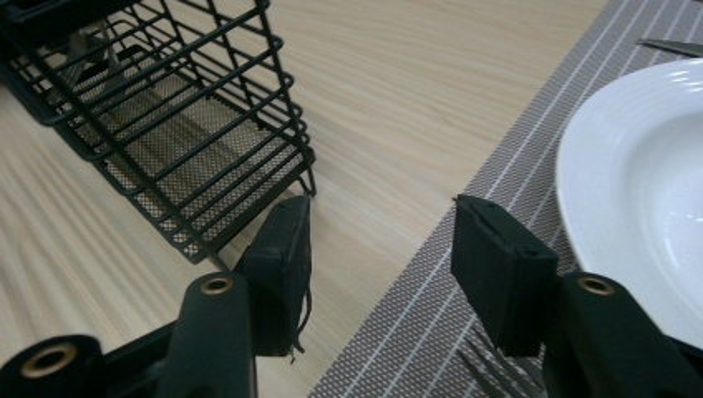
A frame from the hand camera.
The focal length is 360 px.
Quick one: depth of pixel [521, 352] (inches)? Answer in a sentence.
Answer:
I'd estimate 3.0 inches.
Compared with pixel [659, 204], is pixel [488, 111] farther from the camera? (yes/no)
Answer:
yes
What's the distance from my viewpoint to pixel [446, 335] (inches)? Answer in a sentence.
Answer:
It's about 6.2 inches away.
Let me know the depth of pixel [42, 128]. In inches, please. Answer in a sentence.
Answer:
That's 10.8 inches.
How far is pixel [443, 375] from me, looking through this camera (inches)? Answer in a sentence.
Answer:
Pixel [443, 375] sits about 5.8 inches away.
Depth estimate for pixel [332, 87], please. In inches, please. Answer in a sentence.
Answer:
That's 10.6 inches.
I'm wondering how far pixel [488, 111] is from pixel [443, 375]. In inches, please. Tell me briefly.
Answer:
Close to 6.6 inches.
